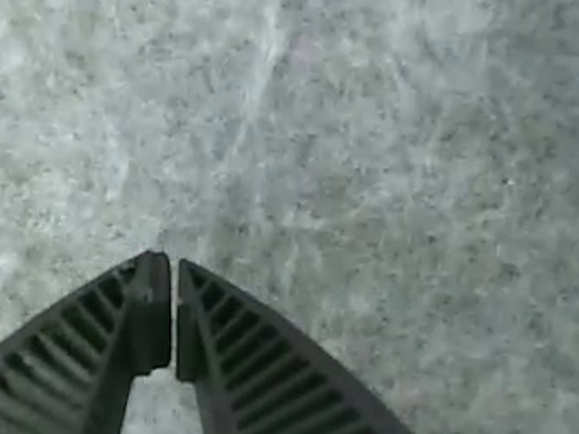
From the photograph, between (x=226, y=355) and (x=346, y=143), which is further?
(x=346, y=143)

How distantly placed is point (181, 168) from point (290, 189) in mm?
24

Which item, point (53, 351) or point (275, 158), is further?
point (275, 158)

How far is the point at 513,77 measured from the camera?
16.8 centimetres

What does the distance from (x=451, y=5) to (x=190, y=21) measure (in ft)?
0.19

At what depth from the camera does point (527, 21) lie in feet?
0.55

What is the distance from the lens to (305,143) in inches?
6.64

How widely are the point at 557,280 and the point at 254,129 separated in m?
0.07

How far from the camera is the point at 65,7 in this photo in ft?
0.55

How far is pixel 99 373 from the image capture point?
0.10 meters

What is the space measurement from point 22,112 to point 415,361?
10.2 centimetres

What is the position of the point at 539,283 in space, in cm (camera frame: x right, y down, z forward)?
(5.1, 1.3, 16.8)

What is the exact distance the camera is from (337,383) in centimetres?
10.3

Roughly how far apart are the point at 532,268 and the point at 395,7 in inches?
2.44

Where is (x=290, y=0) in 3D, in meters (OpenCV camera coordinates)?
(0.000, -0.048, 0.168)

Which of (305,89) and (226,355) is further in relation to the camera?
(305,89)

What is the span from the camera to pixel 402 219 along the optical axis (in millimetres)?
168

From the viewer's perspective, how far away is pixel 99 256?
16.8 cm

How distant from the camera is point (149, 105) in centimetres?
16.9

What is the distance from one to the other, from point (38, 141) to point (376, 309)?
0.08m

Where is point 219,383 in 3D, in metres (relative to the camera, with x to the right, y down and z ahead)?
(-0.009, 0.022, 0.104)
